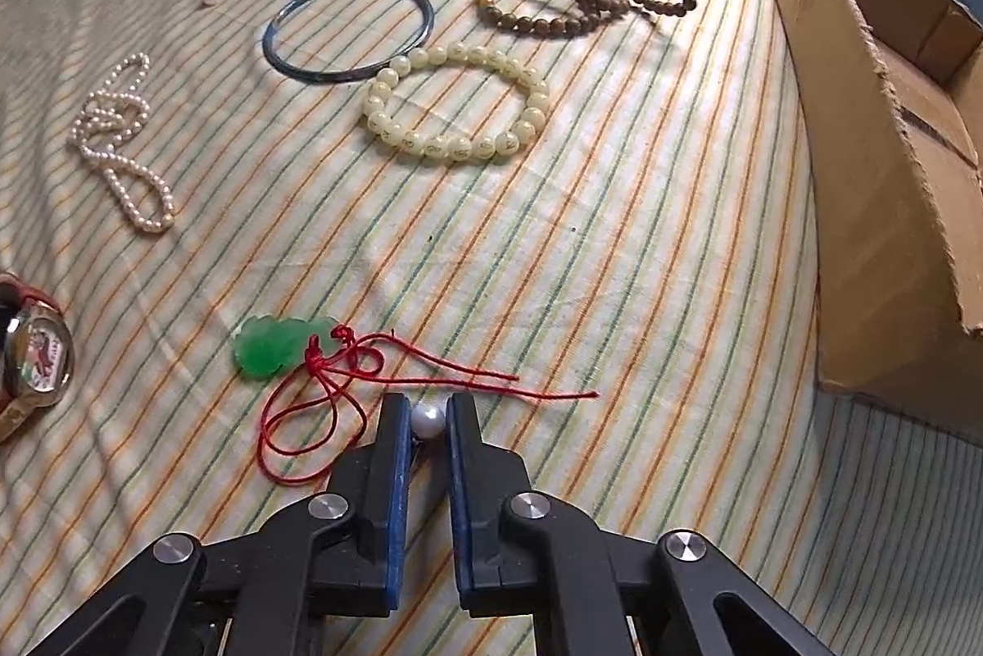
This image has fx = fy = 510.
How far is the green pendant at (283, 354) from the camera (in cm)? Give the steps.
Physical size ≈ 1.6 cm
Endpoints: (283, 318), (283, 375)
Apparent size = 375 − 318 = 57 px
Distance = focal length × physical size / apparent size = 510 × 1.6 / 57 = 14.3 cm
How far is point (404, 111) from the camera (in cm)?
16.6
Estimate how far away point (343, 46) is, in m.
0.182
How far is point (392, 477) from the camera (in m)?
0.089
